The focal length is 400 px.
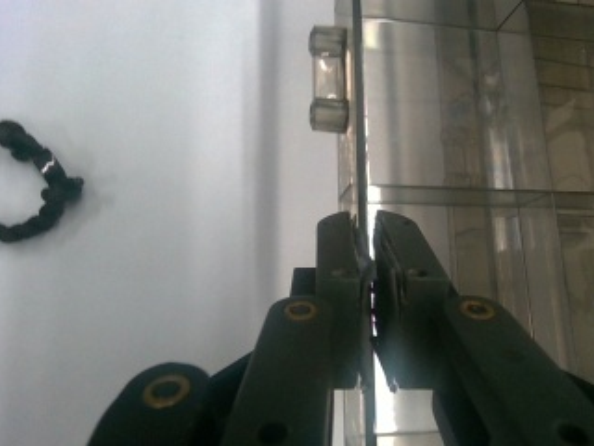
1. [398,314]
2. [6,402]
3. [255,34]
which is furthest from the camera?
[255,34]

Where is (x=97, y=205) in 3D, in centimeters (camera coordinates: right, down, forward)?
(-8.9, -0.8, 18.8)

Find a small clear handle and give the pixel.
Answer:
[327, 78]

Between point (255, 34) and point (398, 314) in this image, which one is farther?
point (255, 34)

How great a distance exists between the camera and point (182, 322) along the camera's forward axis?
183mm

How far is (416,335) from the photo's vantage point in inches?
3.03

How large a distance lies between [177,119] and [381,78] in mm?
108

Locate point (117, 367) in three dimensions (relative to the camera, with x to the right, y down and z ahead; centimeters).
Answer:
(-7.5, 6.1, 17.6)

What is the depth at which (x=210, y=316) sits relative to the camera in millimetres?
185

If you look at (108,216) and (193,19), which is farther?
(193,19)

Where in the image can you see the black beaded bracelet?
(0, 179)

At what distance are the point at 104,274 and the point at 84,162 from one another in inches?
2.06

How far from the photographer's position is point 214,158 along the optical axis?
0.200m

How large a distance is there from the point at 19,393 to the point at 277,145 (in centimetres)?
15.2

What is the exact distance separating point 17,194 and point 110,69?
0.234 feet

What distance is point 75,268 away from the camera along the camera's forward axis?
0.182 meters

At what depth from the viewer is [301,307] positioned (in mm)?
73

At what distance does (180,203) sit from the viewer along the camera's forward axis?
19.4 centimetres

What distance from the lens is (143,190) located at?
193 millimetres
